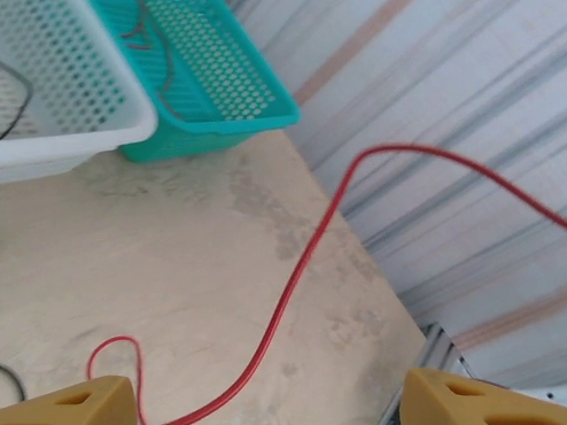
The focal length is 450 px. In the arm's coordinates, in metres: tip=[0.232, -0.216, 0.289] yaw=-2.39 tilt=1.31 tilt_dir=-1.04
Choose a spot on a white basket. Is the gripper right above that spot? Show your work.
White basket: pixel (90, 108)
Where the gripper would land: below the image
Offset right in the image ≈ -0.044 m
Offset up in the image ≈ 0.330 m
Image right, in the arm's axes = (cos(yaw), sin(yaw)) = (cos(-2.39), sin(-2.39)) = (-0.731, -0.683)
Image up, in the arm's axes = (-sin(yaw), cos(yaw)) = (0.683, -0.731)
Move = offset right * image right + offset up * image up = -0.044 * (-0.731, -0.683) + 0.330 * (0.683, -0.731) = (0.258, -0.211) m
Goal = tip + move = (0.232, -0.216) + (0.258, -0.211) = (0.490, -0.427) m
Length of the move = sqrt(0.258^2 + (-0.211)^2) = 0.333 m
Lined up (within 0.02 m)? 0.333 >= 0.02, so no
